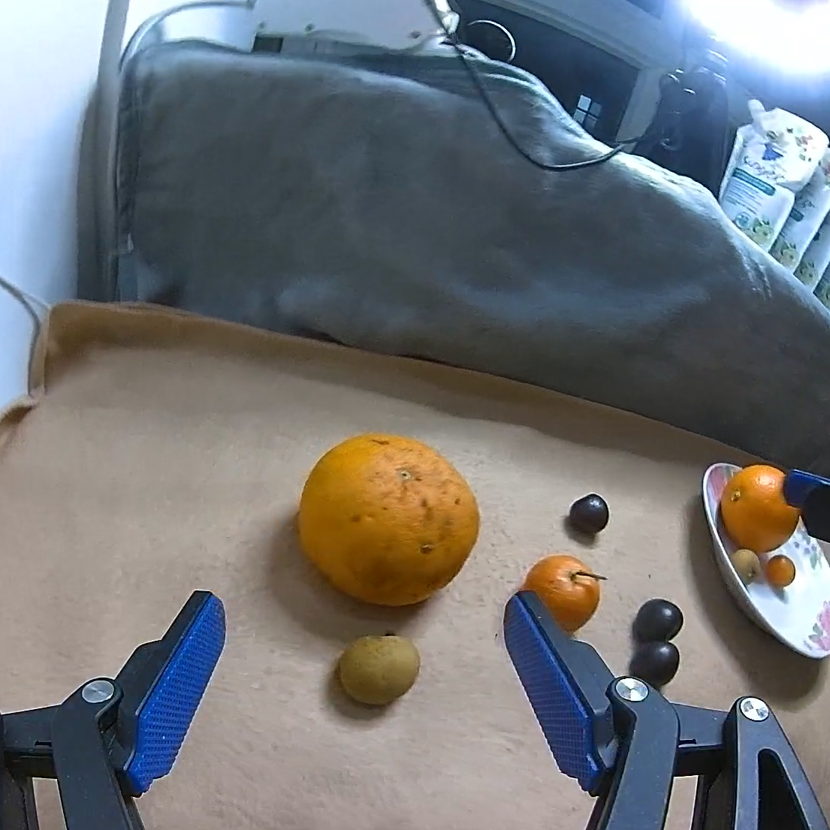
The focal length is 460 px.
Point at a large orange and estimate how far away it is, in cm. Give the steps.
Position in the image: (388, 518)
Edge pixels: (322, 456), (449, 583)
Size in the image = sqrt((449 - 322)^2 + (583 - 456)^2) = 180 px
Real size ≈ 7.0 cm
Depth = focal length * real size / size in the image = 460 * 7.0 / 180 = 17.9 cm
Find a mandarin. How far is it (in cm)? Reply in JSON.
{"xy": [562, 590], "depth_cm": 18.1}
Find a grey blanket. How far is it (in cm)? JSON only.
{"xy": [449, 223], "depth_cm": 22.8}
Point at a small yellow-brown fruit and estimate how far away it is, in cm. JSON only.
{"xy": [378, 668], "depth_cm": 15.1}
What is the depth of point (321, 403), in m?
0.264
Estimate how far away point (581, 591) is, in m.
0.180
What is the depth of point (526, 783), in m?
0.143
